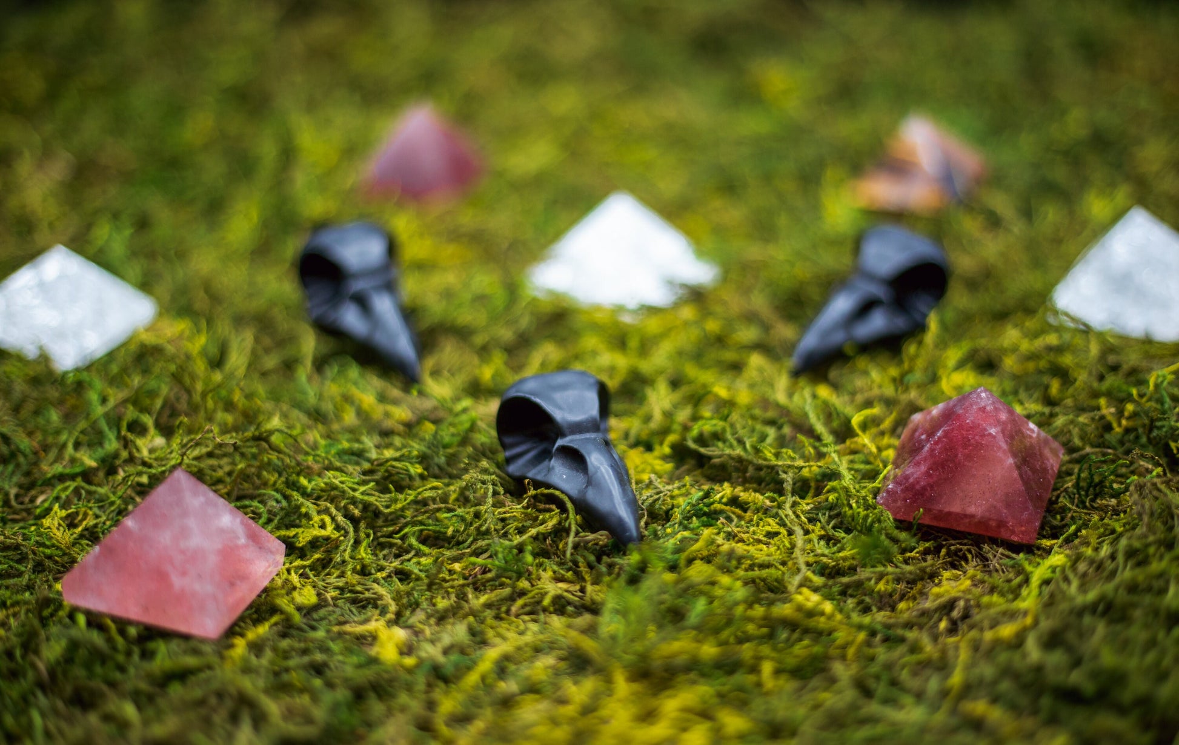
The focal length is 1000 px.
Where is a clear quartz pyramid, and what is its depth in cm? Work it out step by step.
Position in the image: (621, 260)
Edges: (532, 269), (711, 264)
Span in pixels = sqrt((711 - 532)^2 + (269 - 264)^2) = 179 px
Real span ≈ 3.8 cm
Depth = focal length * real span / span in pixels = 1000 * 3.8 / 179 = 21.2 cm
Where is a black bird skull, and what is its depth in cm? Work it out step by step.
Position in the image: (568, 447)
Edges: (521, 380), (635, 541)
Span in pixels = sqrt((635 - 521)^2 + (541 - 380)^2) = 197 px
Real span ≈ 3.0 cm
Depth = focal length * real span / span in pixels = 1000 * 3.0 / 197 = 15.2 cm
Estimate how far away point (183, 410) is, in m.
0.178
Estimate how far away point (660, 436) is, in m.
0.173
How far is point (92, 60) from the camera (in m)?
0.266
